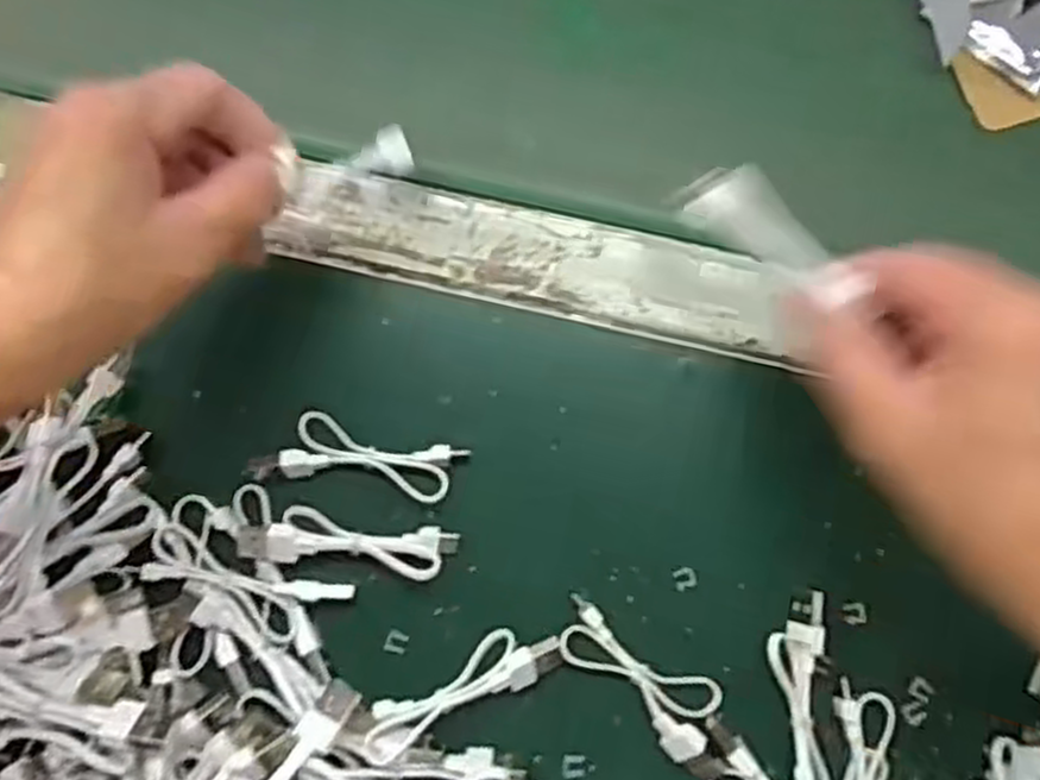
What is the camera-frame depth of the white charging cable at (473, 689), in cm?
33.6
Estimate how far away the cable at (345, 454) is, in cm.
35.5
